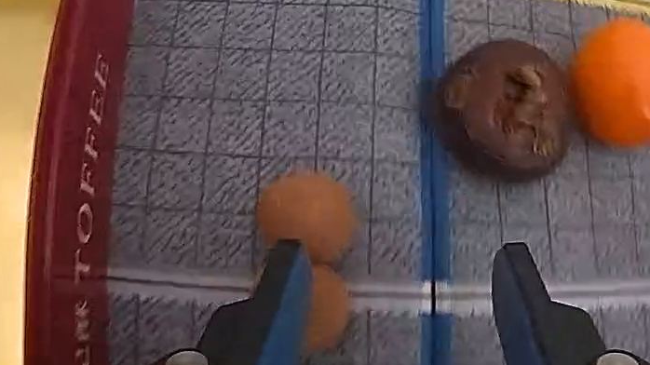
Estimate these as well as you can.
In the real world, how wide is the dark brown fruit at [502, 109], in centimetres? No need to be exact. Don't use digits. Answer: four centimetres
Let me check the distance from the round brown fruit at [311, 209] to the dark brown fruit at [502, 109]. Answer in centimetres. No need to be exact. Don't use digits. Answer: six centimetres
